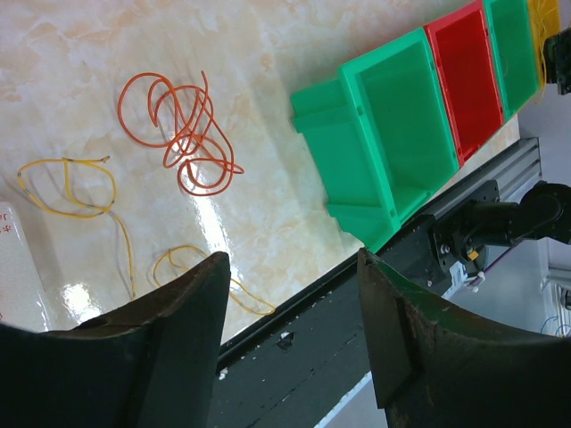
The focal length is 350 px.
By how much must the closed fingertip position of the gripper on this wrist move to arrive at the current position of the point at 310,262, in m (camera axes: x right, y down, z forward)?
(0.019, 0.028, 0.193)

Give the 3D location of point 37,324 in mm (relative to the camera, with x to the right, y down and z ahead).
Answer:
(-138, 60, 188)

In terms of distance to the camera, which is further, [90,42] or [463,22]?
[463,22]

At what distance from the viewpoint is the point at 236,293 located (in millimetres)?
294

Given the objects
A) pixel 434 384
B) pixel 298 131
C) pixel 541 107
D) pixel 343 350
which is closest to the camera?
pixel 434 384

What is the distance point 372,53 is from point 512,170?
49.2cm

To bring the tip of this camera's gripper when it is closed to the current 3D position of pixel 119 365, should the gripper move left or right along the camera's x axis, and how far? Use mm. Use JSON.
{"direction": "left", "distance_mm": 29}

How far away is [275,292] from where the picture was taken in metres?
0.32

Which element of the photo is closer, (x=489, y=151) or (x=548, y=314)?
(x=489, y=151)

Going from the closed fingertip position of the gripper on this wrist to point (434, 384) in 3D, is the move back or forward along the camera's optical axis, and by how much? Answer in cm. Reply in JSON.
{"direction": "back", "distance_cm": 8.3}

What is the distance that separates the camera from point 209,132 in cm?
27.2

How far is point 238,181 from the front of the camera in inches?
11.41

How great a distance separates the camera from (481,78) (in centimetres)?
39.8

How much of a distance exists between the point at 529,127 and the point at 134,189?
0.75 metres

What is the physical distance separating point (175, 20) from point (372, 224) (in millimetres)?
227

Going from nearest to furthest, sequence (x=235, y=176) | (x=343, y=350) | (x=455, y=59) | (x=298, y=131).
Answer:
(x=235, y=176), (x=298, y=131), (x=343, y=350), (x=455, y=59)

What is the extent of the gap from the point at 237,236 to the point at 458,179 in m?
0.37

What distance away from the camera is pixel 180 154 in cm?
26.0

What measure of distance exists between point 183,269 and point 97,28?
173 mm

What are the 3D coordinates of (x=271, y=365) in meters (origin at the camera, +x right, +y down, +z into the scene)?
(-0.017, 0.137, 0.316)

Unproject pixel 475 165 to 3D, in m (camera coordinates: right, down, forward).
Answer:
(0.291, -0.077, 0.541)

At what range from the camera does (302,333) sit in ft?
1.10

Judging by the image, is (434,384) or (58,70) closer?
(434,384)

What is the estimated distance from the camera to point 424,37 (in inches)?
12.05

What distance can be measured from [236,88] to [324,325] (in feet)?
0.79

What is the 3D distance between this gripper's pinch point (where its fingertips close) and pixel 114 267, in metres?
0.15

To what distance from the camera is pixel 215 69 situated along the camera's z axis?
0.27 meters
